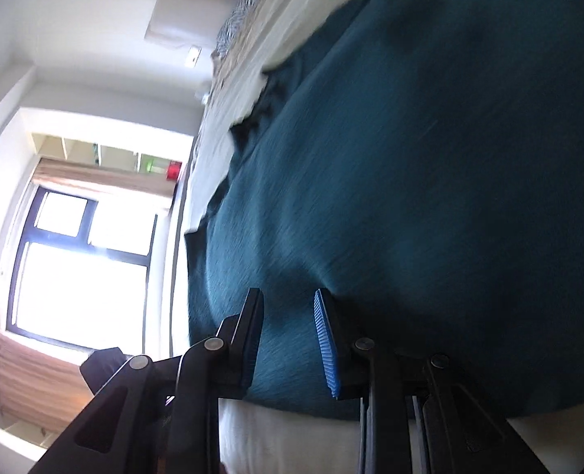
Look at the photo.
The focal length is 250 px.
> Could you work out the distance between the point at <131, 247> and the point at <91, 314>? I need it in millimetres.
943
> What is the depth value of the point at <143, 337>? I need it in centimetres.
224.8
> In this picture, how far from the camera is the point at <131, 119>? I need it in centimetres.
175.3
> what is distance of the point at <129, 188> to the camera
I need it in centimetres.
236.2
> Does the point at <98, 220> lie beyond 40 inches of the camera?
yes
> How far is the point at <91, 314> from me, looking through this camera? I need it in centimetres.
201.7
